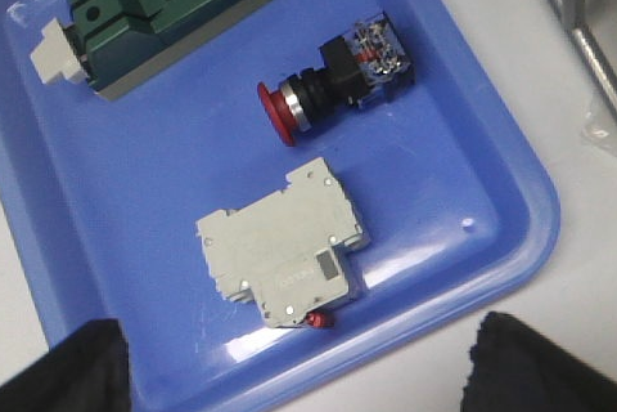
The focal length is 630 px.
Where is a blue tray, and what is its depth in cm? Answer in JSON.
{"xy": [108, 184], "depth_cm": 37.4}
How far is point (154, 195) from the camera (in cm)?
36.5
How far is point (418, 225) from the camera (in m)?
0.321
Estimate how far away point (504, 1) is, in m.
0.337
